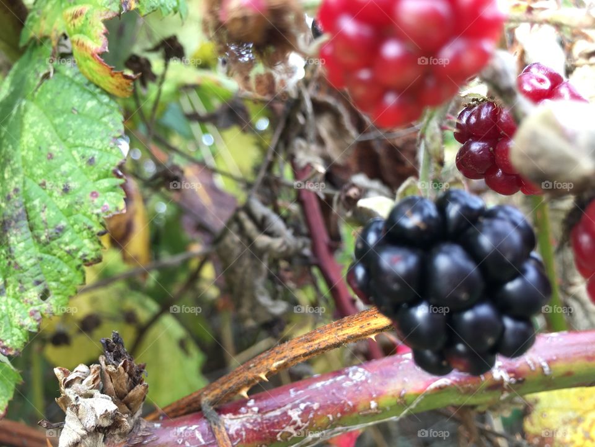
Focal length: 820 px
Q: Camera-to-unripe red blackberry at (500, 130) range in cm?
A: around 9.4cm
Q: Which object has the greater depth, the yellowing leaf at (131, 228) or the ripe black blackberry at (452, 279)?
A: the yellowing leaf
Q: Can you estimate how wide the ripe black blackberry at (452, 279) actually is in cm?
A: around 2.0cm
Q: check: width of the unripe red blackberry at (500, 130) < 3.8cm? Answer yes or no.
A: yes
